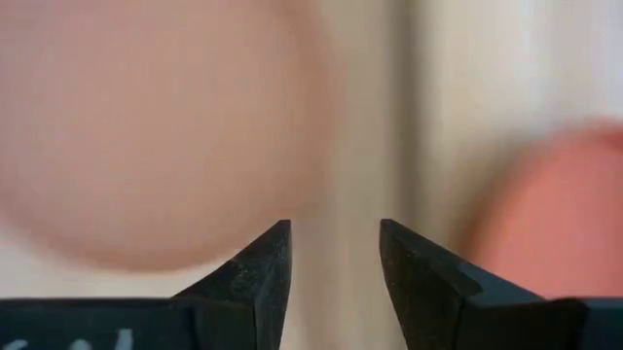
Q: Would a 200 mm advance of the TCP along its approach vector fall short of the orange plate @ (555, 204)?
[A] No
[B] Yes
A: [A]
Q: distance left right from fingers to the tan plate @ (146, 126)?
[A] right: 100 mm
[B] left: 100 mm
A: [B]
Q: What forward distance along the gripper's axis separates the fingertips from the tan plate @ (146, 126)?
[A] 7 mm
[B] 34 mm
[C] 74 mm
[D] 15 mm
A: [C]
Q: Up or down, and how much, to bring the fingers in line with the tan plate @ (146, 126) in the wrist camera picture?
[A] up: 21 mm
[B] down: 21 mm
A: [A]
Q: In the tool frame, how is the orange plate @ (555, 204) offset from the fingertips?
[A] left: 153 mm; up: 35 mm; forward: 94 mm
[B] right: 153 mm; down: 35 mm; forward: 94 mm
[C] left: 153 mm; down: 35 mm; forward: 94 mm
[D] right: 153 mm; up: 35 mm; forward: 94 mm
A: [B]
